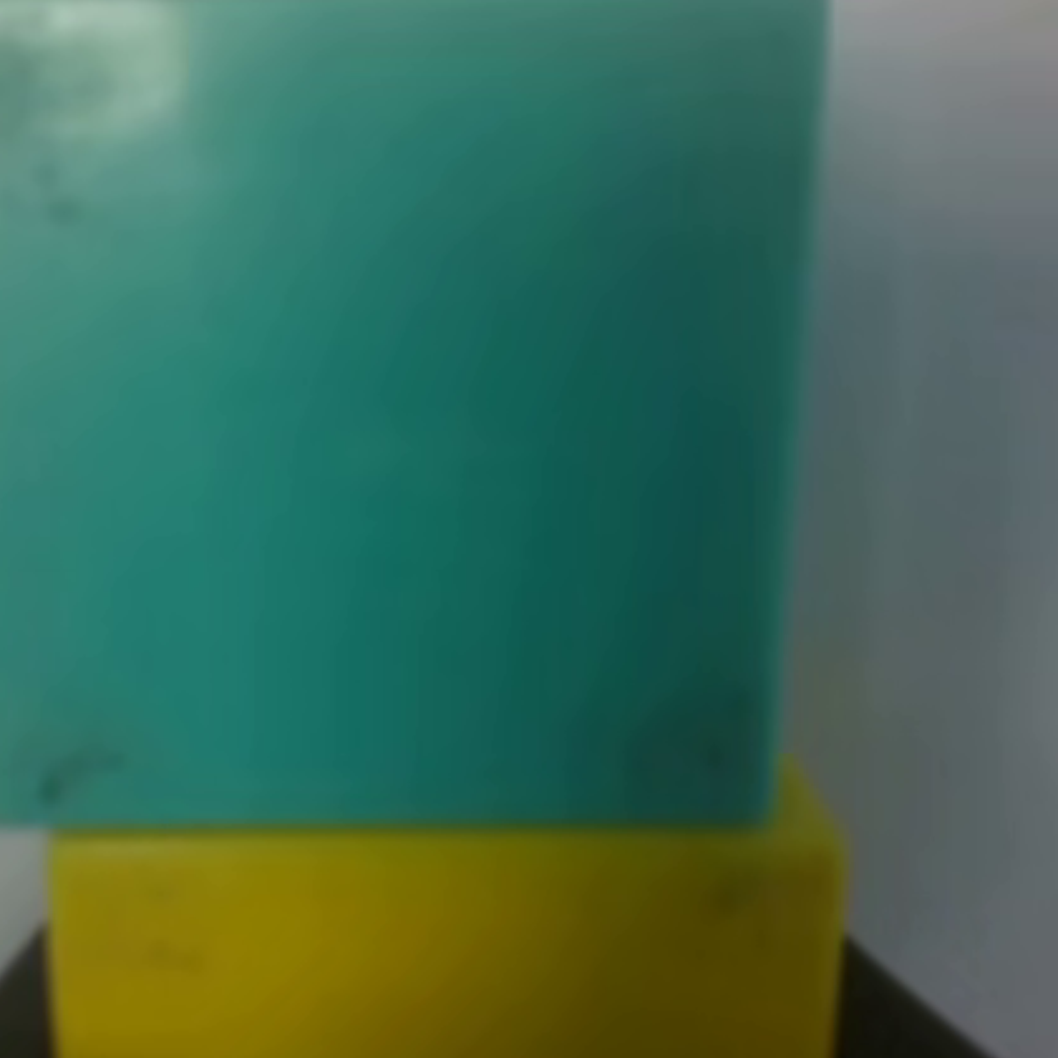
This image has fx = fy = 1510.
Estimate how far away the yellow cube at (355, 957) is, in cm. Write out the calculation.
Physical span ≈ 4.3 cm
Edges: (46, 957), (842, 957)
Span in pixels = 842 - 46 = 796 px
Distance = focal length · physical span / span in pixels = 1510 · 4.3 / 796 = 8.2 cm
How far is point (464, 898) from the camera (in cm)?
8.1
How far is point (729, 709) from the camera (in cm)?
7.8
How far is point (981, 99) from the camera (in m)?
0.106
